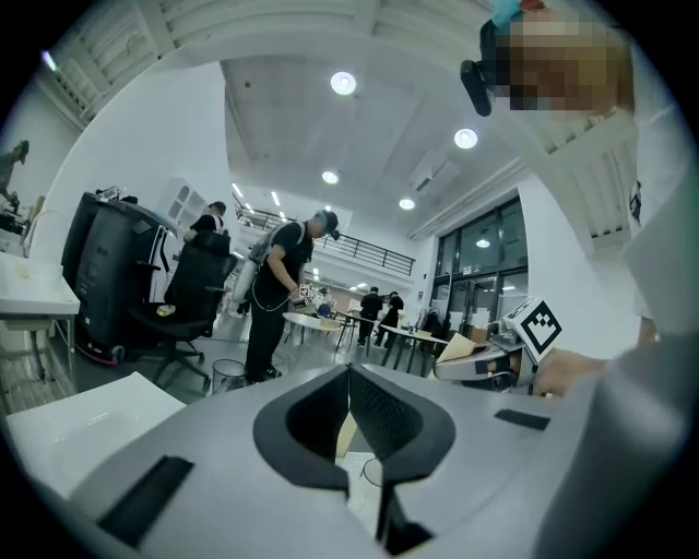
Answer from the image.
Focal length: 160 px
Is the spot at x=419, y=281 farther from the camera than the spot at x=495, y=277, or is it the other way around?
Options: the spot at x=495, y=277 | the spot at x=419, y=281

the spot at x=419, y=281

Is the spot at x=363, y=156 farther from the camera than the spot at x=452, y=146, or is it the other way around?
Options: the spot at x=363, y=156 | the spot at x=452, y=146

the spot at x=363, y=156

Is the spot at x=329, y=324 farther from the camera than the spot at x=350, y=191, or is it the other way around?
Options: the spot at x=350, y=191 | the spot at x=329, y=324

the spot at x=350, y=191

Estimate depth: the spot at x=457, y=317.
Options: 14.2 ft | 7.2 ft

14.2 ft

